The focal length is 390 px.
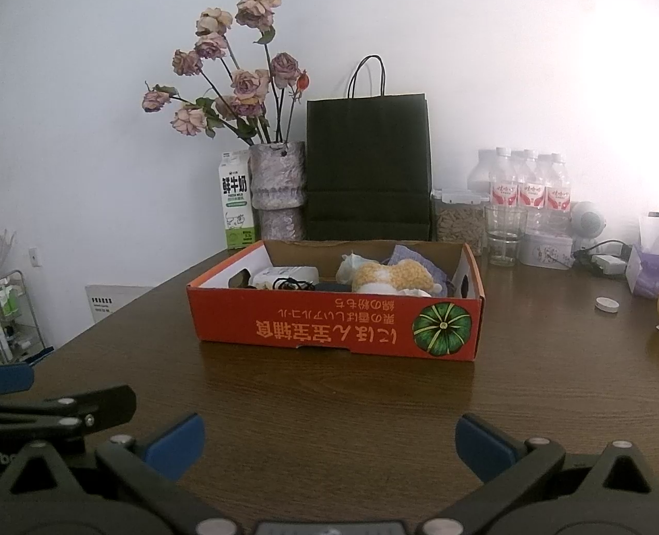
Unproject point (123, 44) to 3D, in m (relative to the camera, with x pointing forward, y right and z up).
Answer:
(0.951, -0.643, 0.741)

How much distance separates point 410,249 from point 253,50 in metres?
0.69

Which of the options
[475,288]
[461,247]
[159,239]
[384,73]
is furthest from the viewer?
[159,239]

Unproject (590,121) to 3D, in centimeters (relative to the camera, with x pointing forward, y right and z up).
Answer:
(67.4, 57.4, 35.2)

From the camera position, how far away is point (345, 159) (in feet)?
2.54

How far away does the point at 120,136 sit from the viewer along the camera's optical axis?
3.461 ft

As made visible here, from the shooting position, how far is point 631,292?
0.54 m

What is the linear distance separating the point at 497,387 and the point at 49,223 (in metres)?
1.65

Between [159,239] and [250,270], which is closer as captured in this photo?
[250,270]

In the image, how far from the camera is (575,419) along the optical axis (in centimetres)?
26.8

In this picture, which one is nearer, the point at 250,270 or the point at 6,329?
the point at 250,270

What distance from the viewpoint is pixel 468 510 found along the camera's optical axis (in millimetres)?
54

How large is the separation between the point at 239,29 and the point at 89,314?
3.897 ft

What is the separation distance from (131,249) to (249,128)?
64.5 centimetres

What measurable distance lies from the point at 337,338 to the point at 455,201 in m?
0.45

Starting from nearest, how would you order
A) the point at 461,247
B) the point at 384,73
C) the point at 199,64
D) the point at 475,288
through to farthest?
the point at 475,288 → the point at 461,247 → the point at 199,64 → the point at 384,73

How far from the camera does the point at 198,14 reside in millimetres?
865

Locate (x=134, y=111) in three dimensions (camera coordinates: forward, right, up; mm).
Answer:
(1012, -591, 503)

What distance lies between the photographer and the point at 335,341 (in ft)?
1.33

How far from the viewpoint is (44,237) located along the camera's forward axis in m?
1.31

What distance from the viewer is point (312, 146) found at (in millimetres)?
788

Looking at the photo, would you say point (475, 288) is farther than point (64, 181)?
No

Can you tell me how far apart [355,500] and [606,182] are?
2.815 feet
